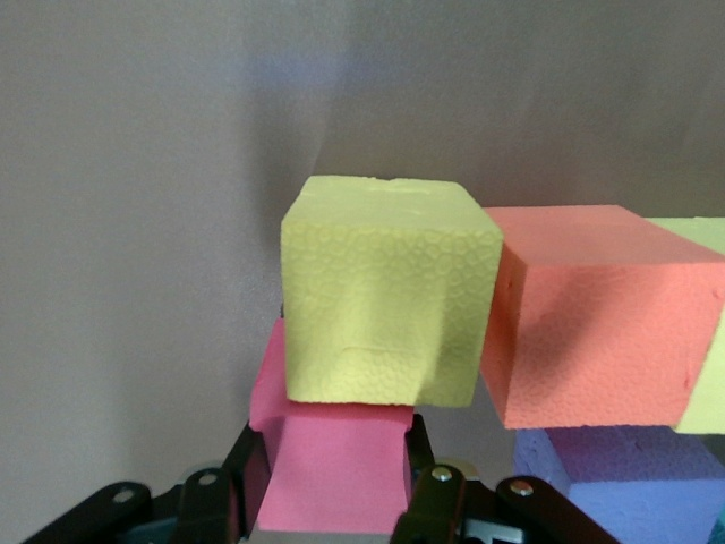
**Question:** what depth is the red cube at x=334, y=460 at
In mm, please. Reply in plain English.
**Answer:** The z-distance from the camera to the red cube at x=334, y=460 is 144 millimeters.

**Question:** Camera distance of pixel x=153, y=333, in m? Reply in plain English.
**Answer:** From the viewpoint of this photo, pixel x=153, y=333 is 0.200 meters away.

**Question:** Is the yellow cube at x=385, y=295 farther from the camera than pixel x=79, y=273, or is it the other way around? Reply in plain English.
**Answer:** Of the pair the yellow cube at x=385, y=295 and pixel x=79, y=273, the one farther out is pixel x=79, y=273.

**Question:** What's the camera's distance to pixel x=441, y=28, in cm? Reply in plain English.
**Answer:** From the viewpoint of this photo, pixel x=441, y=28 is 15.1 centimeters away.

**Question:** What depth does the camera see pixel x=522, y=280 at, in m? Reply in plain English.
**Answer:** In this image, the depth of pixel x=522, y=280 is roughly 0.124 meters.

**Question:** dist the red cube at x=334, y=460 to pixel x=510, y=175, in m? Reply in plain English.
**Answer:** A string stretched from the red cube at x=334, y=460 to pixel x=510, y=175 would measure 0.124 meters.

